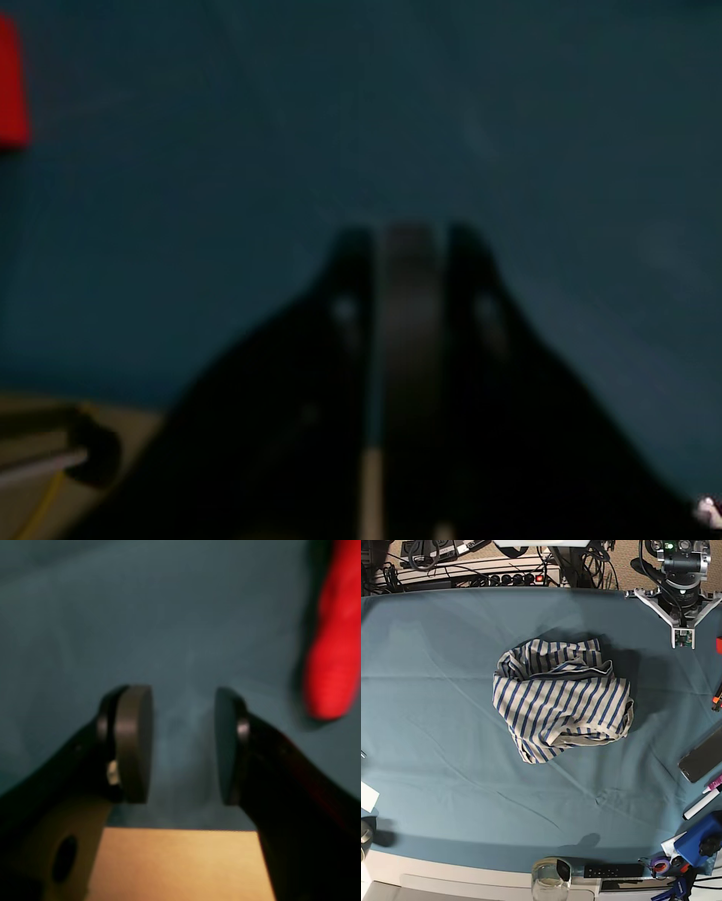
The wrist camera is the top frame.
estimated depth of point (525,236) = 0.17 meters
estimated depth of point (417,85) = 0.18 meters
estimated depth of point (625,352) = 0.17 meters
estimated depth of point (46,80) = 0.20 meters
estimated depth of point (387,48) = 0.18 meters
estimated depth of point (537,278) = 0.17 meters
